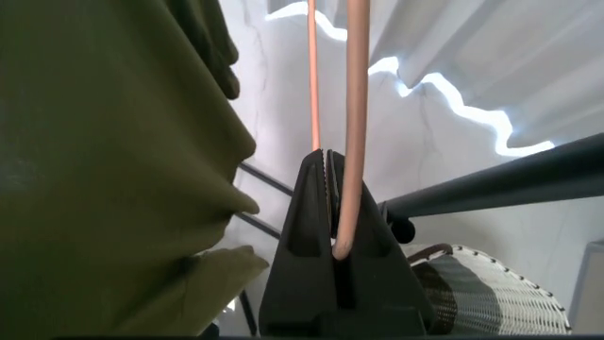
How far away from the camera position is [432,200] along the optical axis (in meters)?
0.212

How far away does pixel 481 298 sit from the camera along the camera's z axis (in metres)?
0.753

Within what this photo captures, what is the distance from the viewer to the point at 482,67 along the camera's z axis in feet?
3.109

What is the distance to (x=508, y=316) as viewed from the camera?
2.256 feet

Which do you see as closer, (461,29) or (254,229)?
(461,29)

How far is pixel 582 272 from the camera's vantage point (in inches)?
41.17

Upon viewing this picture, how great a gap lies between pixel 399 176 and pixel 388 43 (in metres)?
0.449

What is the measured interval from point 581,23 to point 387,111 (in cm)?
54.9

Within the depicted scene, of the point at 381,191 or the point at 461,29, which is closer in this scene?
the point at 461,29

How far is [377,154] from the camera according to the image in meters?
1.080

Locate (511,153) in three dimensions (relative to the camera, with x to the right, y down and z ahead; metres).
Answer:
(0.765, -0.061, 1.098)

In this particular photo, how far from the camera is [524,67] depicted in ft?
2.831

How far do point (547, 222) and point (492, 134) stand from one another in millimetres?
363

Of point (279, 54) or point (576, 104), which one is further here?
point (279, 54)

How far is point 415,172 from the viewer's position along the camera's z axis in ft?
3.538

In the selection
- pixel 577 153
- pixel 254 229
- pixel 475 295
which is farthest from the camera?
pixel 254 229

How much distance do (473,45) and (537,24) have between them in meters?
0.173

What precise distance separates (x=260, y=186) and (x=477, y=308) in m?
0.705

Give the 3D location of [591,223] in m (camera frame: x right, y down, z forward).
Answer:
(1.038, 0.189, 1.074)

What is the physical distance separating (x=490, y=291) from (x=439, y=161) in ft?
1.598

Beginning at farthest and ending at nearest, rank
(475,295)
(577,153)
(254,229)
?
(254,229) → (475,295) → (577,153)

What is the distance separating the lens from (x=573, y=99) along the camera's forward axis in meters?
0.854

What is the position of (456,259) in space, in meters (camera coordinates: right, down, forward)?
(0.367, 0.209, 0.714)
